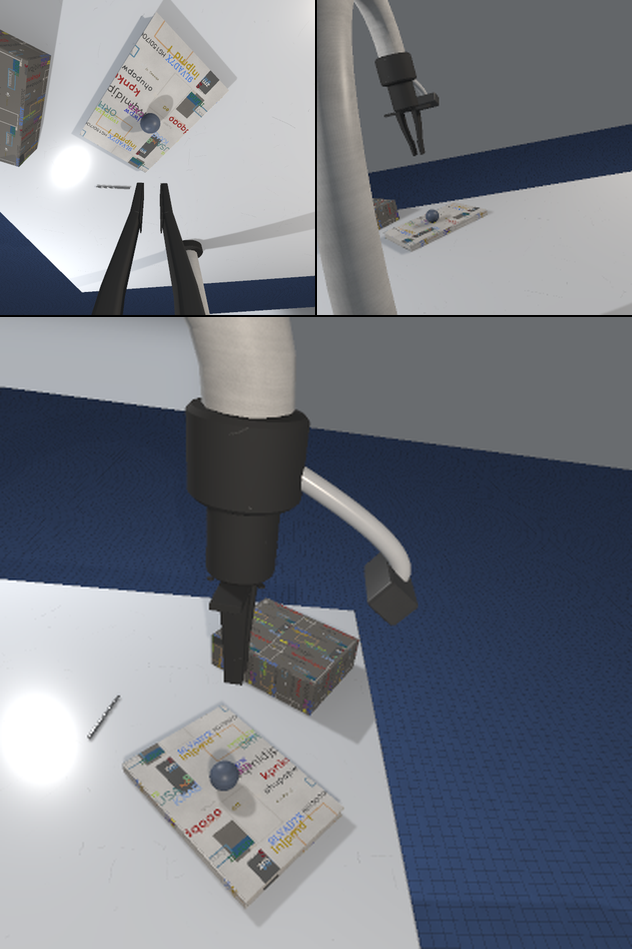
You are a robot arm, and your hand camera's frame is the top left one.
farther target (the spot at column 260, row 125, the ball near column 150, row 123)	The spot at column 260, row 125.
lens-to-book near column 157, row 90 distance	9.1 inches.
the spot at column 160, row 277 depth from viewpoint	25.2 inches.
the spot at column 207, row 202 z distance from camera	15.4 inches.
